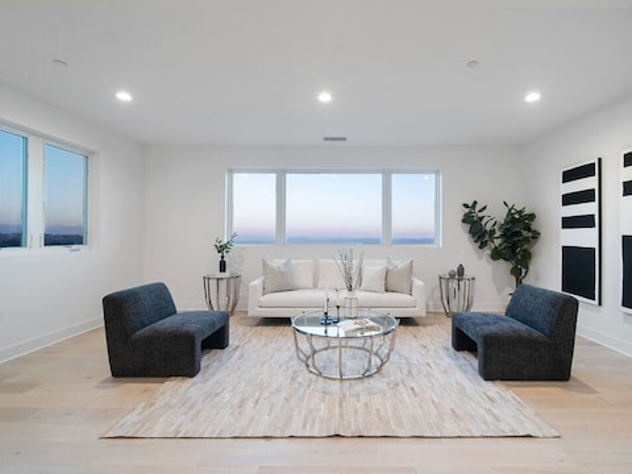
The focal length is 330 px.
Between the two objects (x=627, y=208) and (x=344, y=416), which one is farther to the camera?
(x=627, y=208)

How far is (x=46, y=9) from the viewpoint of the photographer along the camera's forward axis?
7.68ft

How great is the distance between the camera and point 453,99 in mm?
3423

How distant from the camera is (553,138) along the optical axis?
438cm

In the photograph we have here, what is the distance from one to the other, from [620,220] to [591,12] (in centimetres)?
229

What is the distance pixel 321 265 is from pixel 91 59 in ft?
11.6

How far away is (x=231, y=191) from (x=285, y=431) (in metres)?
4.37

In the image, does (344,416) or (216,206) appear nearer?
(344,416)

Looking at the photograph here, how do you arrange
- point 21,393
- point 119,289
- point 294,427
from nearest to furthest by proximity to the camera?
point 294,427
point 21,393
point 119,289

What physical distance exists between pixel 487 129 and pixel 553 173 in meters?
1.12

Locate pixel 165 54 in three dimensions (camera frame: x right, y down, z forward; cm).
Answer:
(-120, -147, 280)

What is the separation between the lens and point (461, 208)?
530 cm

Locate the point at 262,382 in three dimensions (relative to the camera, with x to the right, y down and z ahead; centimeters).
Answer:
(-43, 121, 281)

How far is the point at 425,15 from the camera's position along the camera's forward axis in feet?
7.09

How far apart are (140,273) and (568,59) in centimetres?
609

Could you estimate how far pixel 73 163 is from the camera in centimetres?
451

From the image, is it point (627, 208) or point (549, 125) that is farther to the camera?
point (549, 125)

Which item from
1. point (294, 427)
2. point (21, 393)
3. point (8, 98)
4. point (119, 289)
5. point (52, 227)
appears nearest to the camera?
point (294, 427)

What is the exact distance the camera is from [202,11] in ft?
7.36

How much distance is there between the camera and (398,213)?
557 centimetres

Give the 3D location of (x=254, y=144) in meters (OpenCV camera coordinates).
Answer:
(-0.95, -1.49, 5.45)

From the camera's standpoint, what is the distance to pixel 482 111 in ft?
12.2

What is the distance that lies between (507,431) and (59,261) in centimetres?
473
